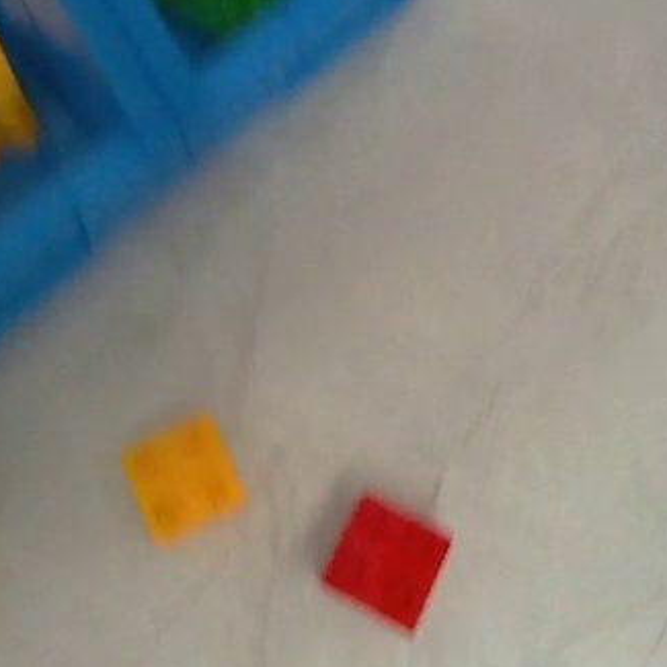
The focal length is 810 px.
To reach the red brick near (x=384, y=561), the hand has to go right.
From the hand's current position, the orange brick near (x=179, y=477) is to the left.
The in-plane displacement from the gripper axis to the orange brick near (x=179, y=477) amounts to 41 mm left and 113 mm down.
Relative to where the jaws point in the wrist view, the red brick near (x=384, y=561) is 130 mm down.
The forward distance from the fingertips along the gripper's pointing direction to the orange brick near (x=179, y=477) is 126 mm.
